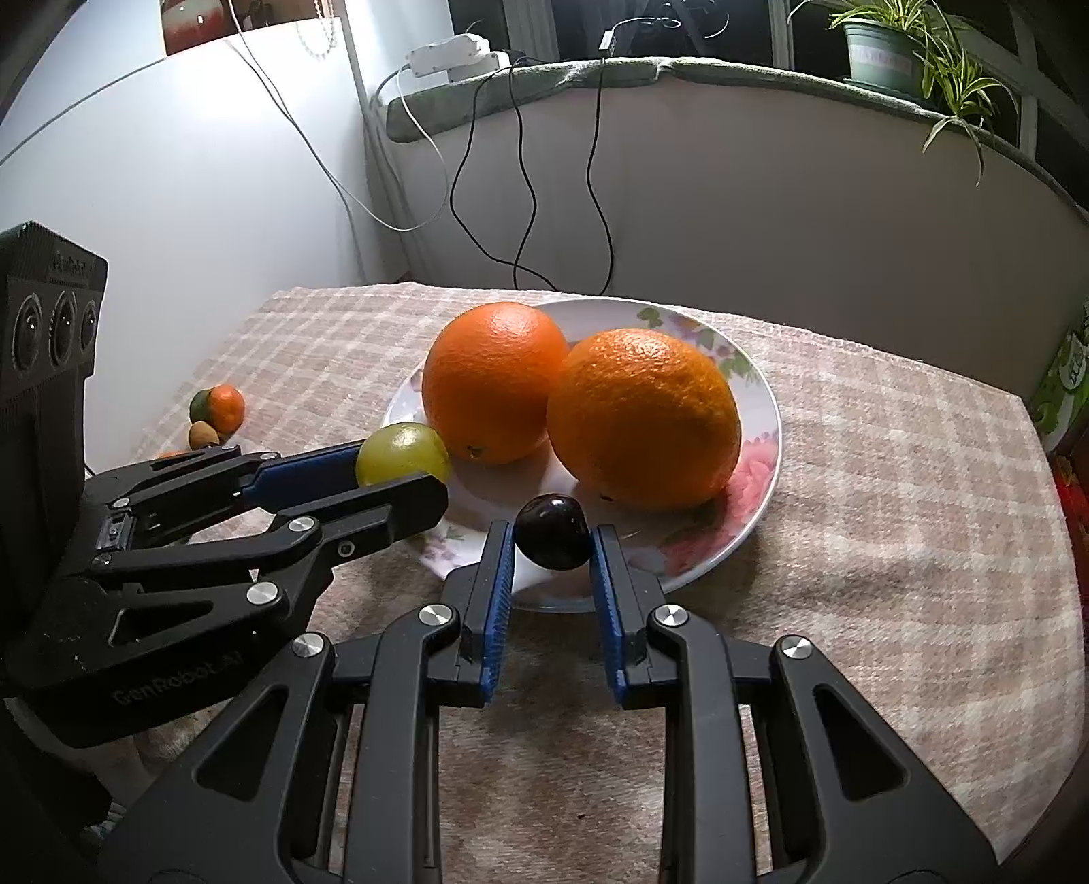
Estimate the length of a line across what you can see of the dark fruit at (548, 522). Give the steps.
Real span ≈ 2.2 cm
Edges: (542, 496), (559, 570)
Span in the image = √((559 - 542)² + (570 - 496)²) = 76 px
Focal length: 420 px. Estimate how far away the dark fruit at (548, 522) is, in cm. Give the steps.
Distance = focal length · real span / span in the image = 420 · 2.2 / 76 = 12.2 cm
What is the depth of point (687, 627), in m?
0.074
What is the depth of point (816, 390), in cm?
20.9
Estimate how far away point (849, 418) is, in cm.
19.2
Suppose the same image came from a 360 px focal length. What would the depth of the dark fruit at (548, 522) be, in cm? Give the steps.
Distance = focal length · real span / span in the image = 360 · 2.2 / 76 = 10.4 cm
